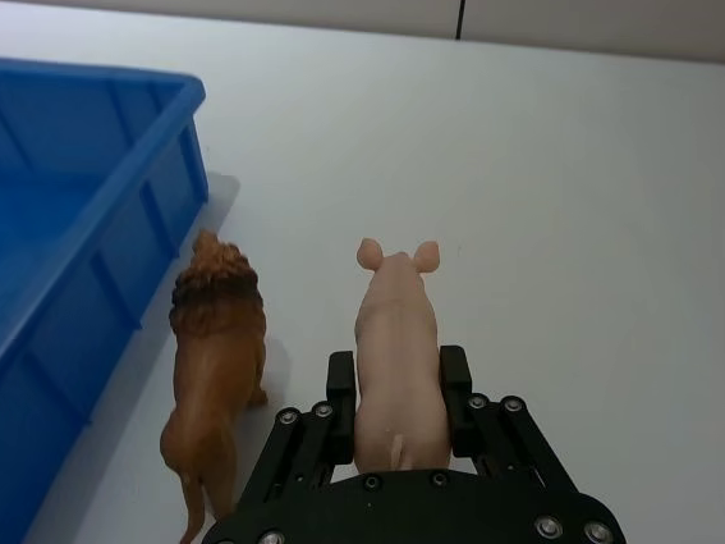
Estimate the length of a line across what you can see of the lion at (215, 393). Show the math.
True size ≈ 8.6 cm
Edge pixels: (208, 501), (227, 243)
Apparent size = √((227 − 208)² + (501 − 243)²) = 259 px
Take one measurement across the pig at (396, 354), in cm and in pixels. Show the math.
True size ≈ 2.6 cm
Edge pixels: (357, 355), (438, 354)
Apparent size = √((438 − 357)² + (355 − 354)²) = 81 px
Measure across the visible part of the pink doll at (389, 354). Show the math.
True size ≈ 2.6 cm
Edge pixels: (357, 355), (438, 354)
Apparent size = √((438 − 357)² + (355 − 354)²) = 81 px
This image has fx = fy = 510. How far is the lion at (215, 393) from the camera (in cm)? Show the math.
Depth = focal length × true size / apparent size = 510 × 8.6 / 259 = 16.9 cm
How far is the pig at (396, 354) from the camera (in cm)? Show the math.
Depth = focal length × true size / apparent size = 510 × 2.6 / 81 = 16.4 cm
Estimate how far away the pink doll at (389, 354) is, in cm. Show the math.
Depth = focal length × true size / apparent size = 510 × 2.6 / 81 = 16.4 cm
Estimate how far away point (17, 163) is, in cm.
31.1
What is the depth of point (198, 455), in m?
0.152
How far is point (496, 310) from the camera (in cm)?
25.8
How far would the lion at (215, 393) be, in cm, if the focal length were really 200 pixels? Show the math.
Depth = focal length × true size / apparent size = 200 × 8.6 / 259 = 6.6 cm
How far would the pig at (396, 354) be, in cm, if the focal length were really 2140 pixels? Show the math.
Depth = focal length × true size / apparent size = 2140 × 2.6 / 81 = 68.7 cm
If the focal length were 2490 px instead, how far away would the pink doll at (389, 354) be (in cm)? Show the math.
Depth = focal length × true size / apparent size = 2490 × 2.6 / 81 = 79.9 cm
